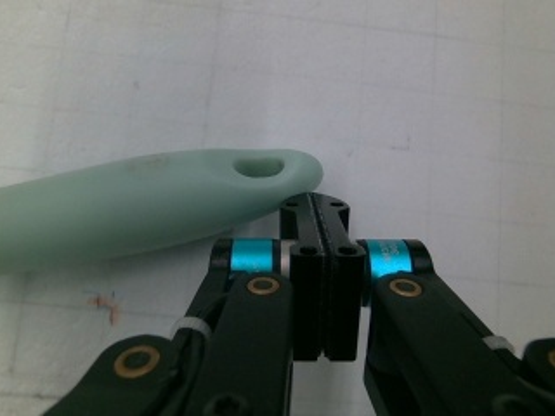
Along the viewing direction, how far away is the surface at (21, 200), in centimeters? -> 9.5 cm.
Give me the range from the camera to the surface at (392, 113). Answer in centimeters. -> 12.0 cm.
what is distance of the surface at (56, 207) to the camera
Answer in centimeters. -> 9.4 cm.
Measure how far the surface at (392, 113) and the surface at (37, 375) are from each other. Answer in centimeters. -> 13.1 cm.
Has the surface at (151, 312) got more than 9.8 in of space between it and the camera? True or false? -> False.
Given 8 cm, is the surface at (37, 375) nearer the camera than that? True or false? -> False.
